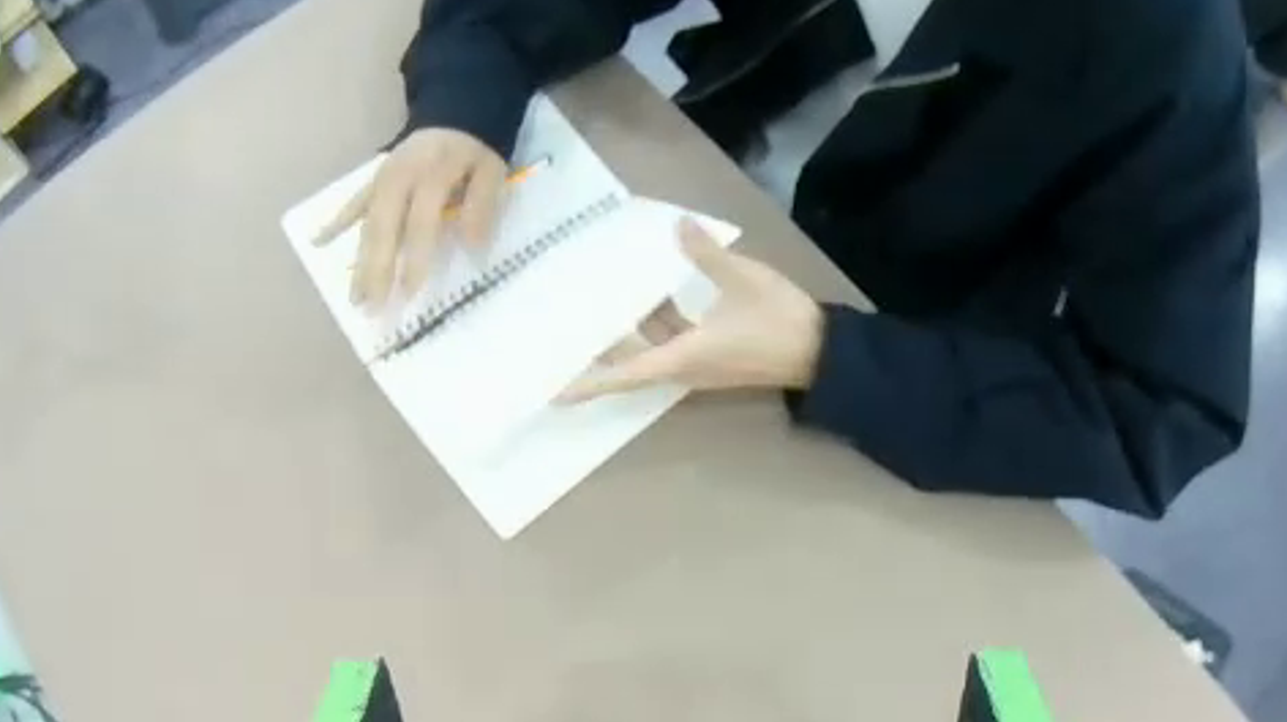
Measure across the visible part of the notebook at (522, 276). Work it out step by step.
Physical span: about 20.7 cm
Opposite edges: (383, 388), (626, 194)
Span in pixels = sqrt((626 - 383)^2 + (388 - 194)^2) = 311 px
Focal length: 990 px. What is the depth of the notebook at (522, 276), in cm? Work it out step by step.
Distance = focal length * physical span / span in pixels = 990 * 20.7 / 311 = 65.9 cm
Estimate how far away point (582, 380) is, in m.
0.57
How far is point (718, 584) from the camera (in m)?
0.58
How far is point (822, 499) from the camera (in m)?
0.60
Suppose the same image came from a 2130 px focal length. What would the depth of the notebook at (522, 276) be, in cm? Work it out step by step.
Distance = focal length * physical span / span in pixels = 2130 * 20.7 / 311 = 141.8 cm
